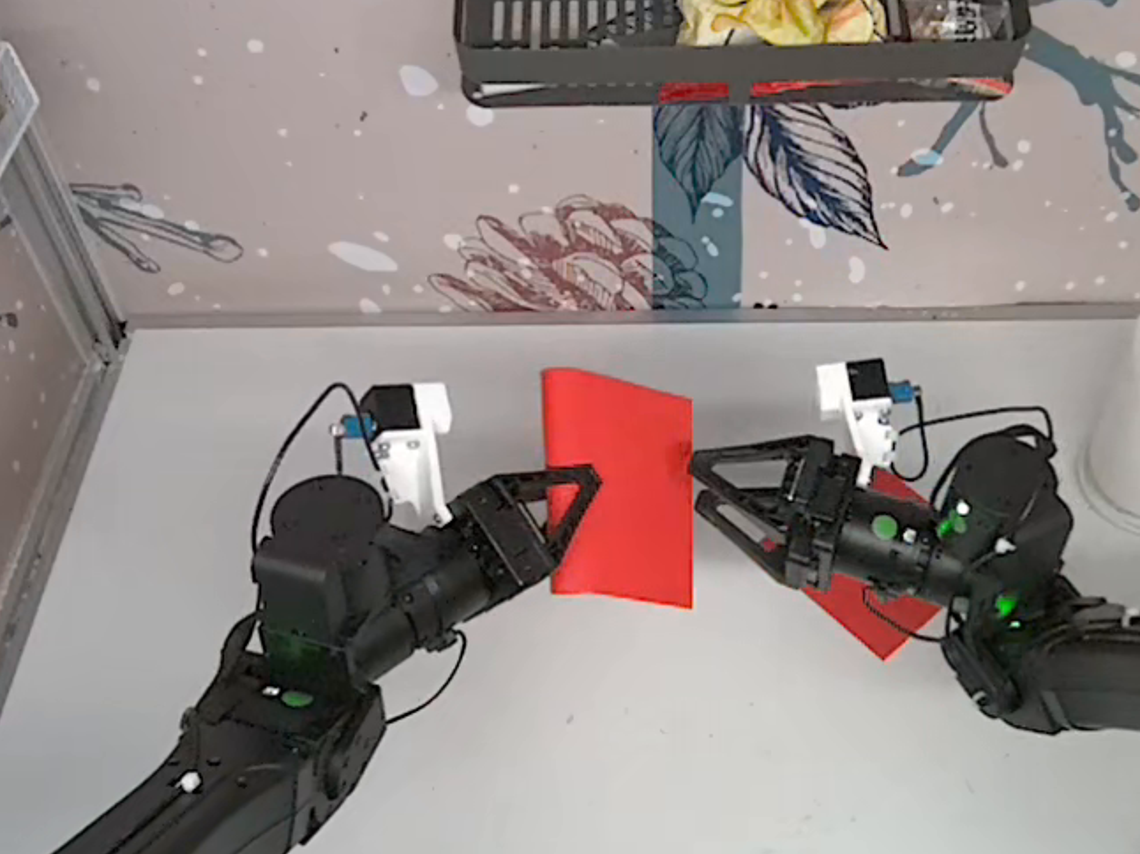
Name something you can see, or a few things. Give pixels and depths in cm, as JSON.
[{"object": "black wire basket", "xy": [551, 11], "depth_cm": 95.6}]
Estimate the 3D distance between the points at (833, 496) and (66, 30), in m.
0.75
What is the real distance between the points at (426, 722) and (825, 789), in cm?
32.6
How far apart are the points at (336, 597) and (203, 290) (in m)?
0.70
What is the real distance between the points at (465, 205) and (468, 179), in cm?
3.0
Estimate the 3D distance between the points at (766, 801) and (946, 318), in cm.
55.7
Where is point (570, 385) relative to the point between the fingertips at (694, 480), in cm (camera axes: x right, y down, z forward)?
-8.0, -6.2, -0.3
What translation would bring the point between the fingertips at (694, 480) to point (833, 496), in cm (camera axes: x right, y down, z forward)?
8.2, 0.7, -6.3
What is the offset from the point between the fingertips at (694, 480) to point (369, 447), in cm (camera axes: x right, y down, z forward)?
-19.2, -2.4, -9.1
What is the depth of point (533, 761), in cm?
94.2
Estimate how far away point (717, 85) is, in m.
0.91
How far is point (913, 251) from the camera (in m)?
1.24
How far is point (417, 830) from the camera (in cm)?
90.7
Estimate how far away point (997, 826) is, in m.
0.91
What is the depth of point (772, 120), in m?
1.15
